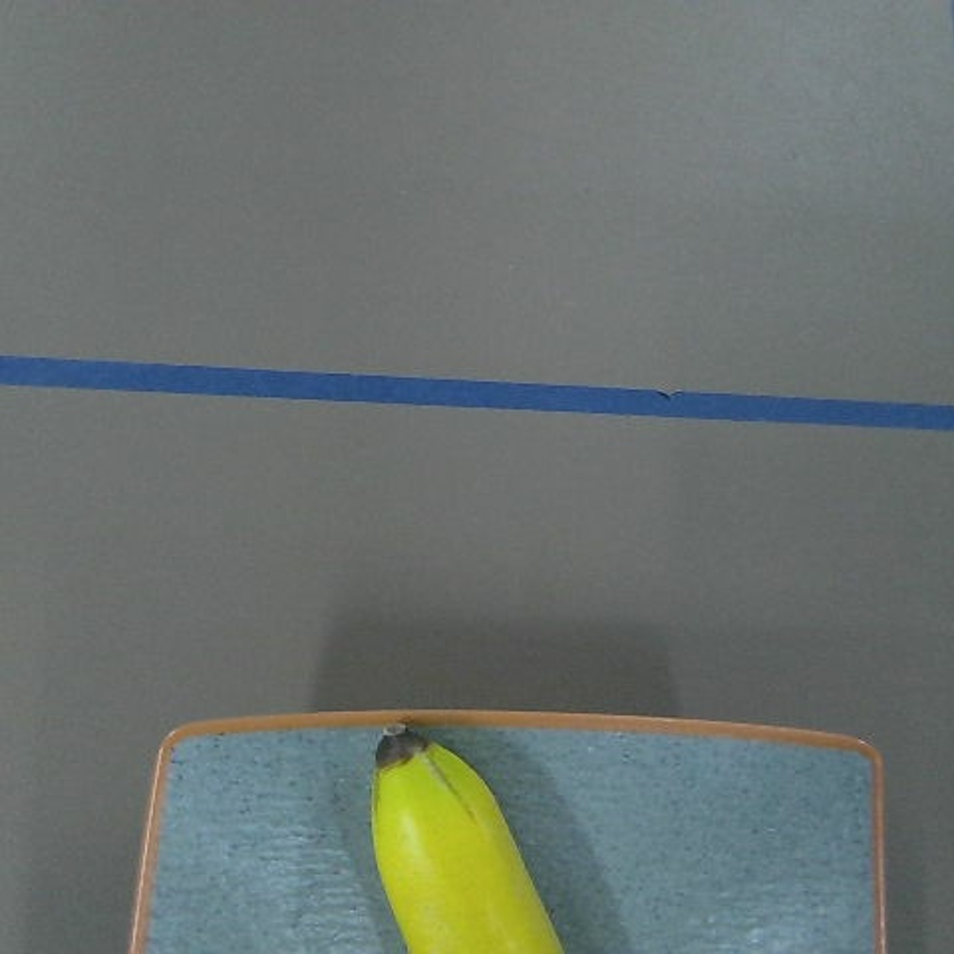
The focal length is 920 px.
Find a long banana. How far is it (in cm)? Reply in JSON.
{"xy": [462, 893], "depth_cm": 23.7}
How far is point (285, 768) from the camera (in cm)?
25.7
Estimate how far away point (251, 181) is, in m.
0.339
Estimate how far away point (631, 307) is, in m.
0.351
